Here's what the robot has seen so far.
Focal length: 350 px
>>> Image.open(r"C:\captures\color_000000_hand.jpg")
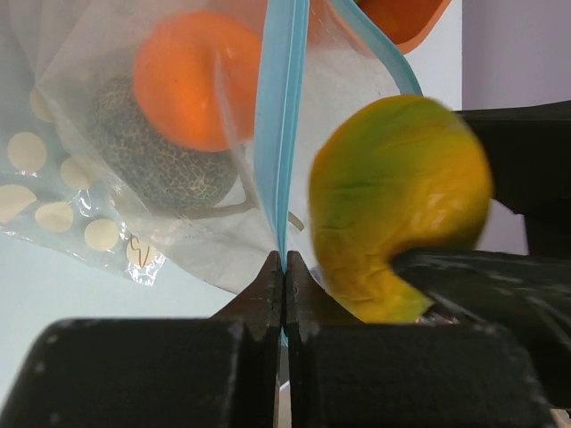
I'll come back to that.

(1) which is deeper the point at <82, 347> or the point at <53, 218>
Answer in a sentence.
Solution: The point at <53, 218> sits farther back.
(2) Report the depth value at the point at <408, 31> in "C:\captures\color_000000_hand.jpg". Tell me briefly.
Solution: 27.4 cm from the camera.
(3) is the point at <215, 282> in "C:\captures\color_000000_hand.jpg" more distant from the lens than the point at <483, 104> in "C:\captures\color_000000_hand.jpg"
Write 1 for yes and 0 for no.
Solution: 0
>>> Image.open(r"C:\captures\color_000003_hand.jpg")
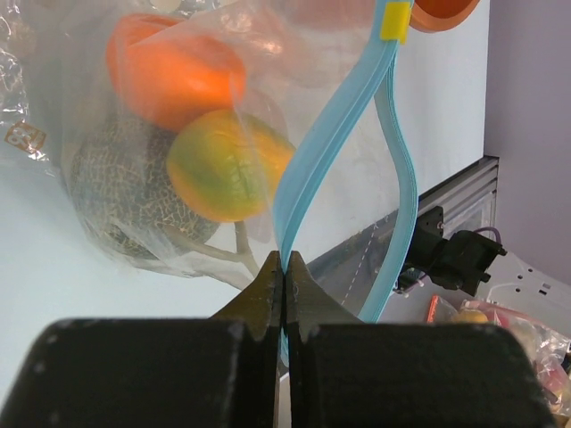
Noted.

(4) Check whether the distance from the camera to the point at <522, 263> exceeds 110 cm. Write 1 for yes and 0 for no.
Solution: 0
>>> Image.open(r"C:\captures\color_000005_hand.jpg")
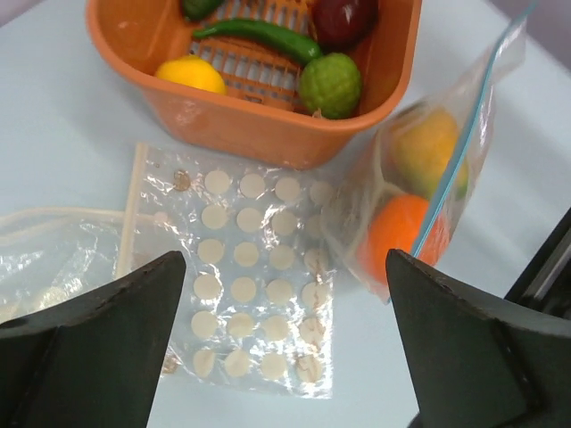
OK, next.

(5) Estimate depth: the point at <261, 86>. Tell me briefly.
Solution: About 44.4 cm.
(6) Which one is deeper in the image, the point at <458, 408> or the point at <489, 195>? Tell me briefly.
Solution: The point at <489, 195>, by depth.
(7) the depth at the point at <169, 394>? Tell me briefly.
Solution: Estimated at 36.4 cm.
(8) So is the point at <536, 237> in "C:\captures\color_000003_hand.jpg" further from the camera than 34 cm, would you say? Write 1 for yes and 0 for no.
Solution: 1
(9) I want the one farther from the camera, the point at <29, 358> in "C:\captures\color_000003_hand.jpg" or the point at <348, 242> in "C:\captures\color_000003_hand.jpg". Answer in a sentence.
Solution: I'd go with the point at <348, 242> in "C:\captures\color_000003_hand.jpg".
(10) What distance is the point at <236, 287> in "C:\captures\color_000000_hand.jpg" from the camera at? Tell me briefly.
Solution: Around 39.8 cm.
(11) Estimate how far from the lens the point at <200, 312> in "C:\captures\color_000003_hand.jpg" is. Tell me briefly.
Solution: Roughly 40.4 cm.
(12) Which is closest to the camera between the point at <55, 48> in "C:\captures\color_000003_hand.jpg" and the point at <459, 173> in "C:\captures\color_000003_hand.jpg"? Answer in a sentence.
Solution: The point at <55, 48> in "C:\captures\color_000003_hand.jpg" is closer.
